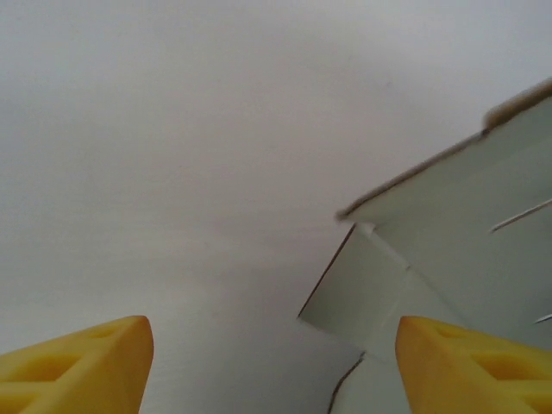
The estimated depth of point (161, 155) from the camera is 0.176m.
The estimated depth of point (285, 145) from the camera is 0.210m.
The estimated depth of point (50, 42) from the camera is 0.164m.
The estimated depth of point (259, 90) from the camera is 0.210m.
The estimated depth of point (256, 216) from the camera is 0.191m.
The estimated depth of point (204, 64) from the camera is 0.198m.
